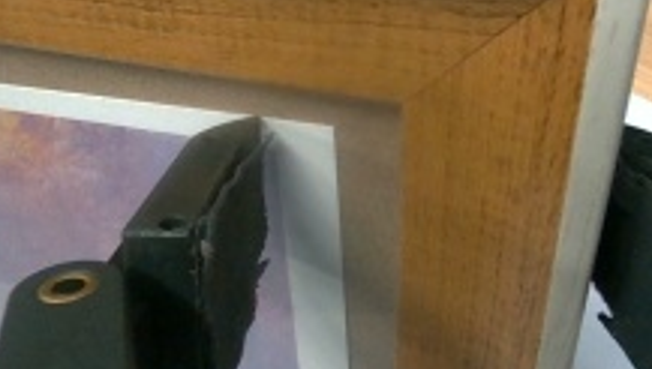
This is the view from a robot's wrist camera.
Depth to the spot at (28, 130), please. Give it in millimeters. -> I'd say 125 millimeters.
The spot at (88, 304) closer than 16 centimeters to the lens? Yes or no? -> Yes.
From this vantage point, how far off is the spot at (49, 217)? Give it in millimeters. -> I'd estimate 146 millimeters.
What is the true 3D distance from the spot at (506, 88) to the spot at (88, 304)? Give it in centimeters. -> Looks like 5.2 centimeters.
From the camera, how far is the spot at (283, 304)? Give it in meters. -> The camera is 0.116 meters from the spot at (283, 304).
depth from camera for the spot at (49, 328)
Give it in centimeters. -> The depth is 6.3 centimeters.
